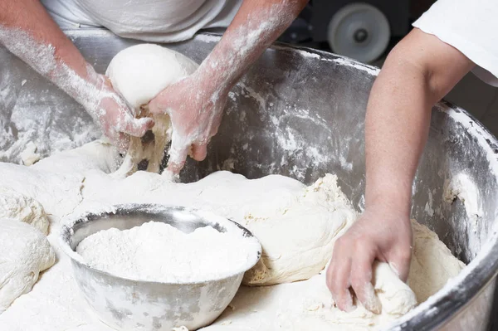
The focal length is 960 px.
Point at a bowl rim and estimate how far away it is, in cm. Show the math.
Pixel: (148, 206)
Edges: (60, 231), (261, 248)
Apparent span = sqrt((261 - 60)**2 + (248 - 231)**2) = 202 px
True span ~ 30.4 cm
Distance = focal length * true span / apparent span = 960 * 30.4 / 202 = 144.5 cm
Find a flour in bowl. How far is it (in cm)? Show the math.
Pixel: (168, 253)
Edges: (76, 251), (254, 255)
Apparent span = sqrt((254 - 76)**2 + (255 - 251)**2) = 178 px
True span ~ 26.2 cm
Distance = focal length * true span / apparent span = 960 * 26.2 / 178 = 141.3 cm
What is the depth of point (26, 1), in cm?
170.9
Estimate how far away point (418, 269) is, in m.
1.448
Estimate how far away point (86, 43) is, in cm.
189.2
